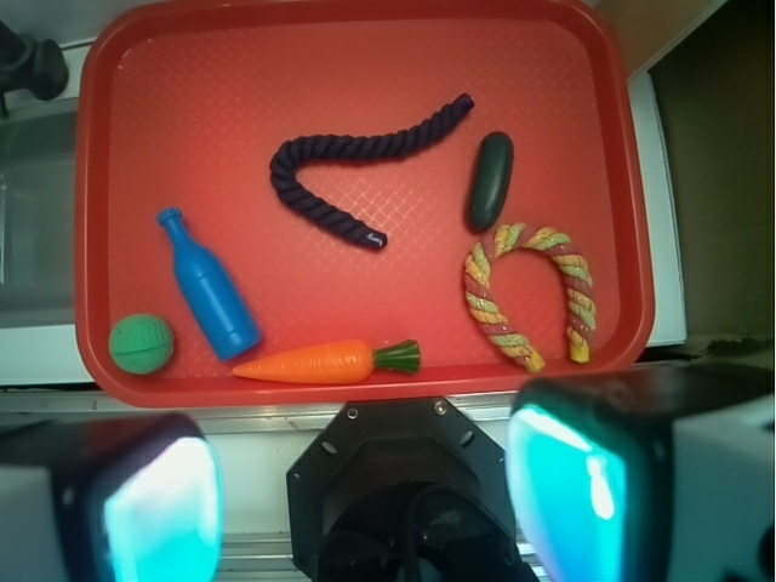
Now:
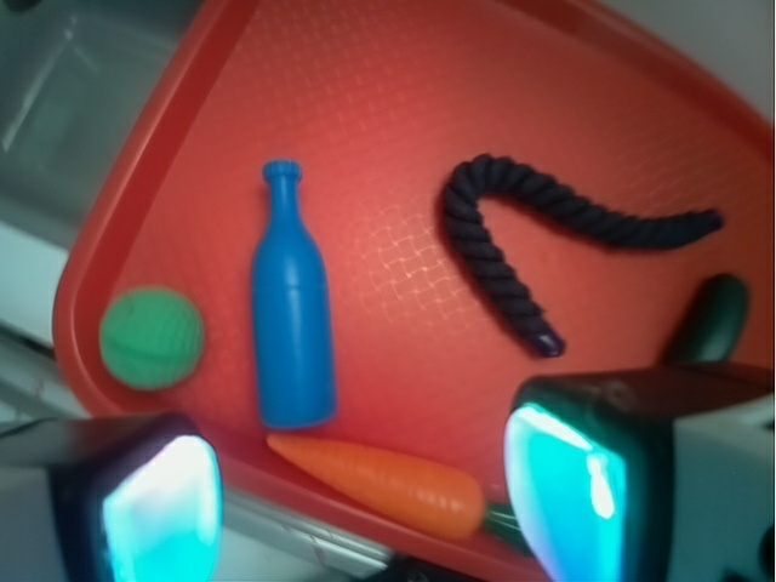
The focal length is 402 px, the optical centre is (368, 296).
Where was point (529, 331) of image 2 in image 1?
[358, 238]
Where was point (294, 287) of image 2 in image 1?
[202, 277]
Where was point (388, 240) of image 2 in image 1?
[252, 224]
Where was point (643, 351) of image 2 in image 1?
[446, 216]
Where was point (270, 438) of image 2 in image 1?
[234, 369]
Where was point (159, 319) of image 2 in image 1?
[139, 330]
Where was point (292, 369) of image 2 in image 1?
[223, 323]
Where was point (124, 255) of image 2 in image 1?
[106, 306]
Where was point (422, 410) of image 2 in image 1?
[318, 315]
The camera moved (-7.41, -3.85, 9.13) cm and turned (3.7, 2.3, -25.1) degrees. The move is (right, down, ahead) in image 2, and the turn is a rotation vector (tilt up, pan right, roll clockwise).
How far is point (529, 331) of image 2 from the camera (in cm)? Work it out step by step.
Match in image 1: (358, 238)
Lens distortion: small
Corrected for the turn = (358, 238) rotated by (-3.7, -2.3, 25.1) degrees = (362, 261)
Disparity in x = 362 - 529 = -167 px
Pixels from centre = 362 - 368 = -6 px
Depth = (focal length × move right - pixels from centre × move ahead) / disparity = (402 × (-7.41) - (-6) × 9.13) / (-167) = (-2978.82 - (-54.78)) / (-167) = -2924.04 / (-167) = 17.5 cm
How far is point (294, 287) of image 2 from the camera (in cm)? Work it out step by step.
Match in image 1: (202, 277)
Lens distortion: small
Corrected for the turn = (202, 277) rotated by (-3.7, -2.3, 25.1) degrees = (203, 229)
Disparity in x = 203 - 294 = -91 px
Pixels from centre = 203 - 368 = -165 px
Depth = (focal length × move right - pixels from centre × move ahead) / disparity = (402 × (-7.41) - (-165) × 9.13) / (-91) = (-2978.82 - (-1506.45)) / (-91) = -1472.37 / (-91) = 16.2 cm
